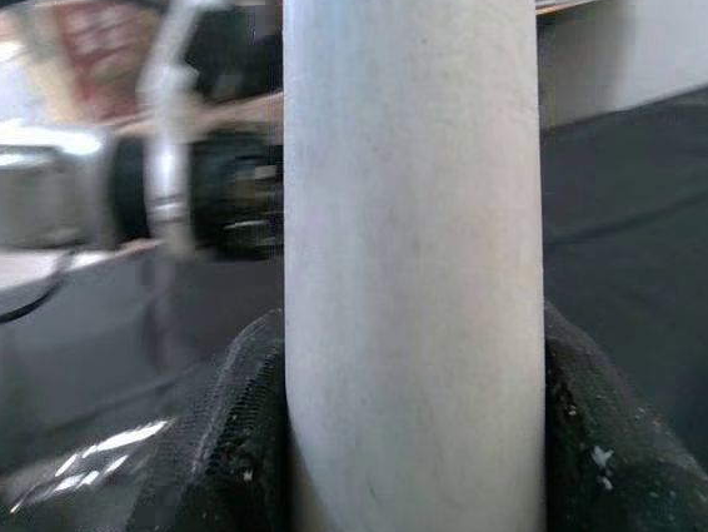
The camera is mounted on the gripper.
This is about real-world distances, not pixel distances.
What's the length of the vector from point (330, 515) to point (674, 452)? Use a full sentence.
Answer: The straight-line distance between point (330, 515) and point (674, 452) is 4.1 cm.
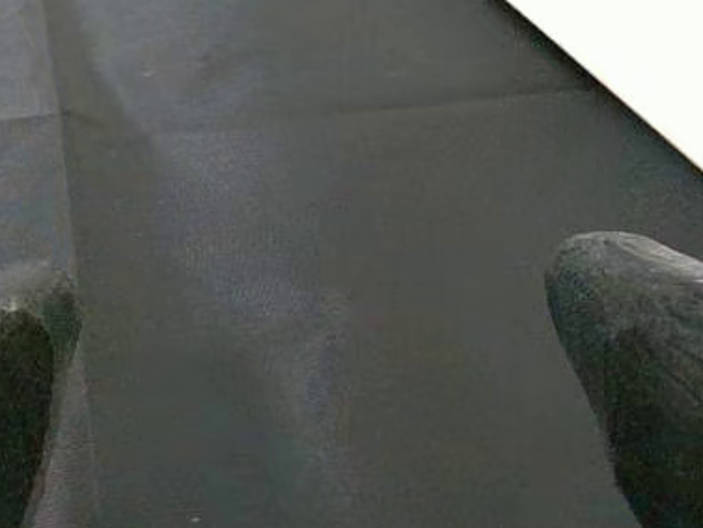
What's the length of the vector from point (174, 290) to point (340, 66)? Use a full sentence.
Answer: The straight-line distance between point (174, 290) and point (340, 66) is 11.6 cm.
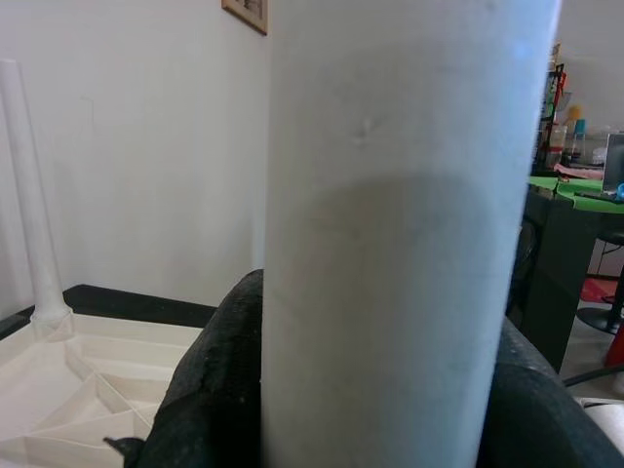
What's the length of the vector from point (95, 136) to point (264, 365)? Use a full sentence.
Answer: The straight-line distance between point (95, 136) and point (264, 365) is 85.2 cm.
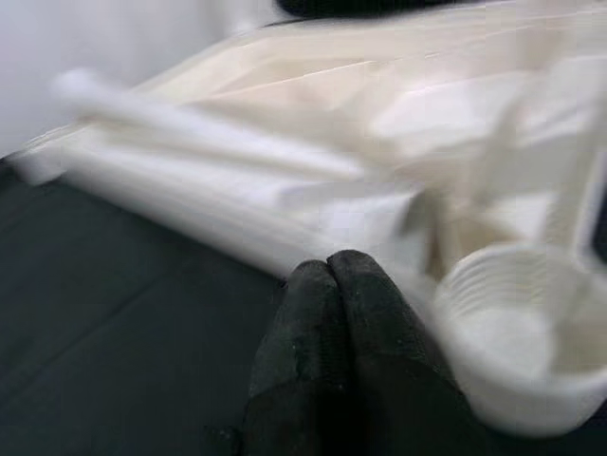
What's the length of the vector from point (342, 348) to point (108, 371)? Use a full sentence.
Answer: The straight-line distance between point (342, 348) and point (108, 371) is 19.0 cm.
